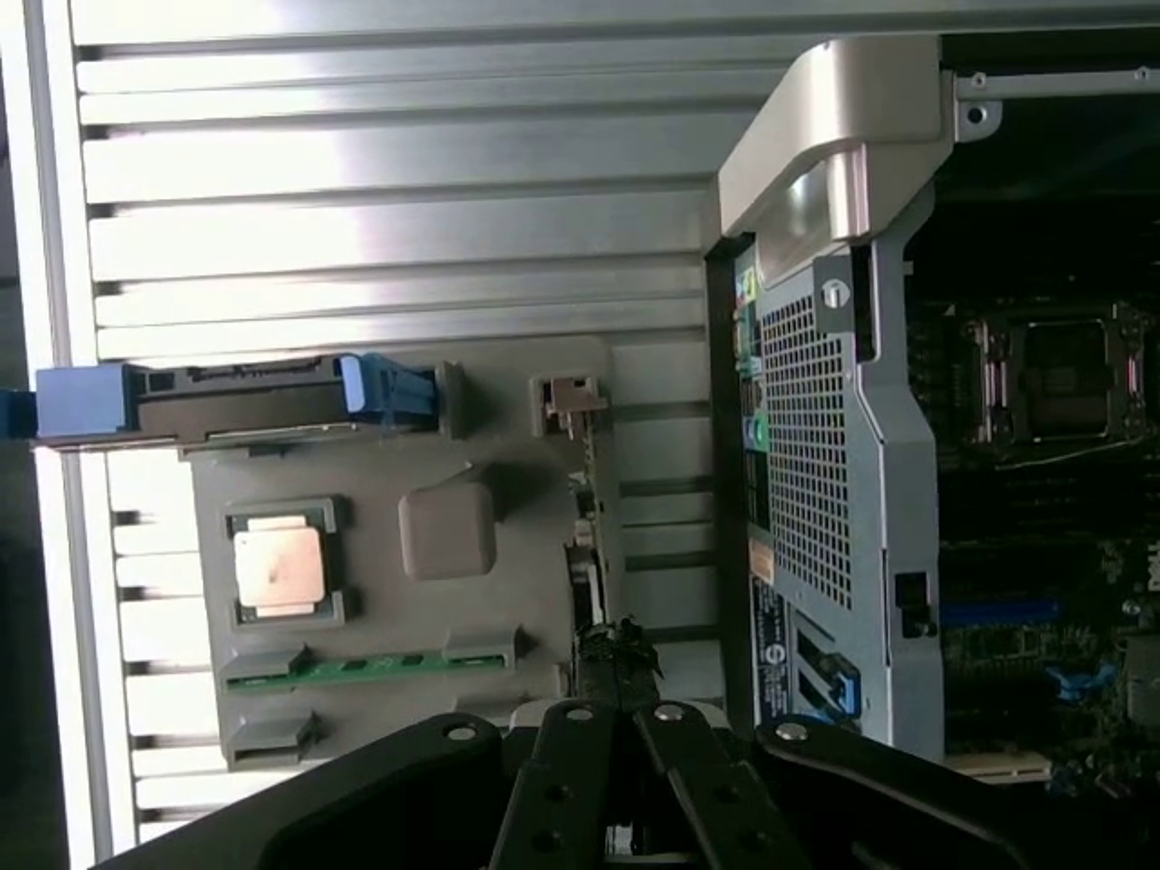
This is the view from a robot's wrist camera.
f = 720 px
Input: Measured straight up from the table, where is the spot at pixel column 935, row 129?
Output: 16.7 cm
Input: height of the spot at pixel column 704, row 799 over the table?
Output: 29.2 cm
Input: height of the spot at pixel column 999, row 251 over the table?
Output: 1.8 cm
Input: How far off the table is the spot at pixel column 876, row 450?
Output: 16.5 cm
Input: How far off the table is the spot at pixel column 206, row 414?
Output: 15.6 cm
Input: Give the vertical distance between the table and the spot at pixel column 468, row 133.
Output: 0.0 cm
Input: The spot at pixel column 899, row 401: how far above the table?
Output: 15.6 cm
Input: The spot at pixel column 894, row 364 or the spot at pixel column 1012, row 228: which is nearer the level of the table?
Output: the spot at pixel column 1012, row 228
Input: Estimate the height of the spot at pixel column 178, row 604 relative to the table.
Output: 0.0 cm
